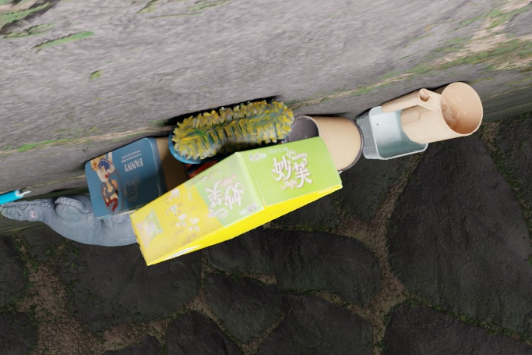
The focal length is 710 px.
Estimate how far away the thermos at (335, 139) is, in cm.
112.3
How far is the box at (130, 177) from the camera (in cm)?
95.9
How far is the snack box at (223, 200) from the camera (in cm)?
85.4
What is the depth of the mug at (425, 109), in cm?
113.8
